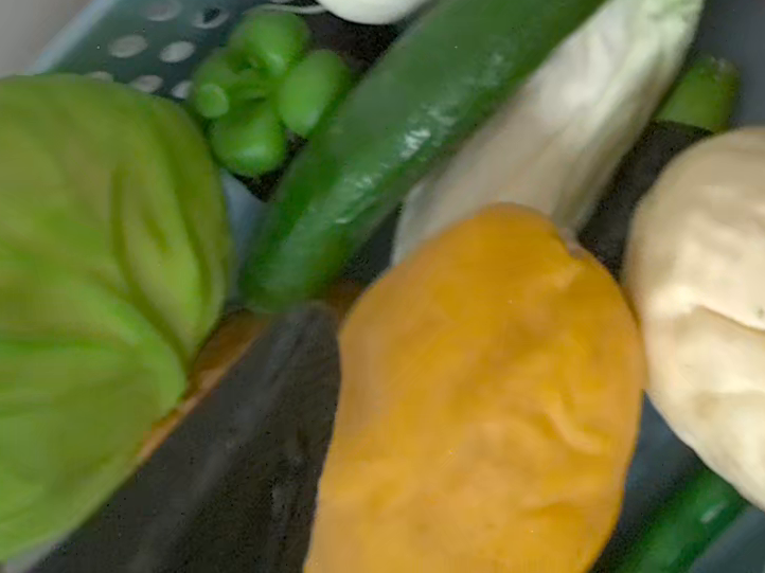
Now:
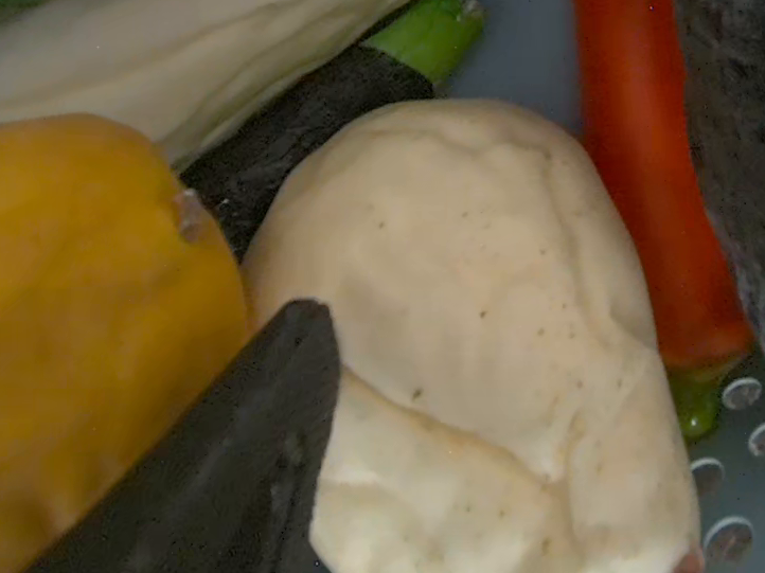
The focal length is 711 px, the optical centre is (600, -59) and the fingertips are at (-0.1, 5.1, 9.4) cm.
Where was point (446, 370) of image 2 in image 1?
out of view
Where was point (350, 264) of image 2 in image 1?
[691, 245]
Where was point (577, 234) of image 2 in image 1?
out of view
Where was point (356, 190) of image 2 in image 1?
[681, 197]
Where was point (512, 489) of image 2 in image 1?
out of view
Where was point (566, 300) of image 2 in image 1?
out of view
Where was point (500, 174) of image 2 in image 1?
out of view
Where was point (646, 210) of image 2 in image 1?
out of view
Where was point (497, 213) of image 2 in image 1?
out of view
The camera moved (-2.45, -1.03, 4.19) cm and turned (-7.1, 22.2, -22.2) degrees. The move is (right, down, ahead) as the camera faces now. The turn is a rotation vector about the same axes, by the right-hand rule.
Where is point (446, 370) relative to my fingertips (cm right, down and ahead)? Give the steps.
In image 1: out of view, so can't triangulate
Estimated depth ~ 9.9 cm
Right of the camera ~ -2.2 cm
Down from the camera ~ 5.6 cm
Offset = (right, down, depth) - fingertips = (-2.2, 5.6, 9.9) - (-0.1, 5.1, 9.4) = (-2.1, 0.5, 0.5) cm
If I closed now, would that point be between the fingertips? maybe
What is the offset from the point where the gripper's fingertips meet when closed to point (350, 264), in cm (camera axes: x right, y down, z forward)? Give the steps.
In image 1: (691, 245)
Lens distortion: small
Corrected for the turn = (691, 245) rotated by (7.1, -22.2, 22.2) degrees = (311, 118)
Disparity in y = 118 - 264 = -146 px
Pixels from centre = 118 - (-59) = 177 px
Depth = (focal length * move down - pixels from centre * move ahead) / disparity = (711 * (-1.03) - 177 * 4.19) / (-146) = (-732.33 - 741.63) / (-146) = -1473.96 / (-146) = 10.1 cm
Right of the camera ~ -3.6 cm
Down from the camera ~ 4.3 cm
Offset = (right, down, depth) - fingertips = (-3.6, 4.3, 10.1) - (-0.1, 5.1, 9.4) = (-3.5, -0.8, 0.7) cm
If I closed now, would that point be between the fingertips? maybe
